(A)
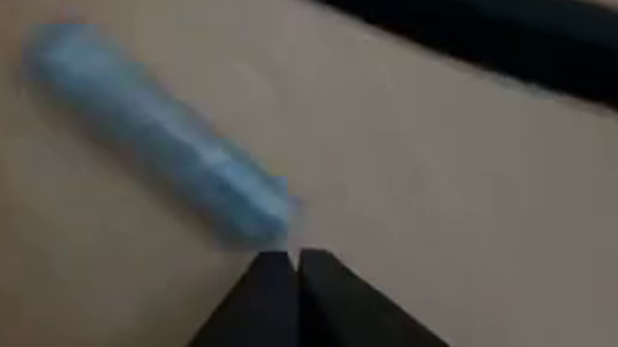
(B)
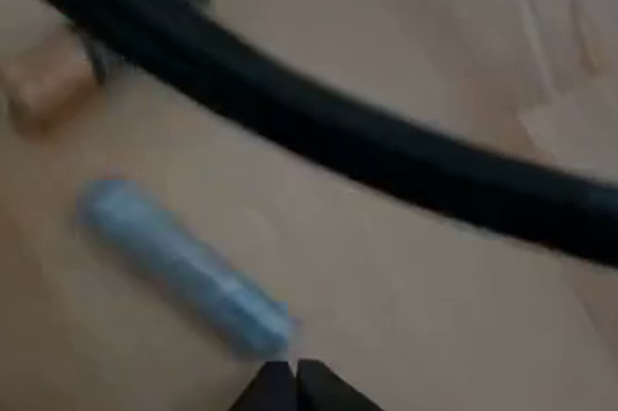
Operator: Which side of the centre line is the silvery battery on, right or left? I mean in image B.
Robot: Left
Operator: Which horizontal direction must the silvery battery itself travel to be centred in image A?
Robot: Right
